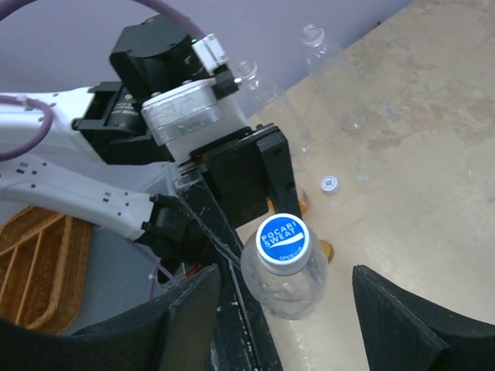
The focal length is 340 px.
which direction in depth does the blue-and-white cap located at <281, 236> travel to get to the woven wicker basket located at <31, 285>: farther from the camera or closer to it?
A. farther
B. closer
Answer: A
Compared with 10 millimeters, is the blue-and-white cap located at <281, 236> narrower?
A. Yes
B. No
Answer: B
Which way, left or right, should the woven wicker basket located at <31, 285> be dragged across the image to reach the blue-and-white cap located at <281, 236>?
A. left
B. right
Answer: B
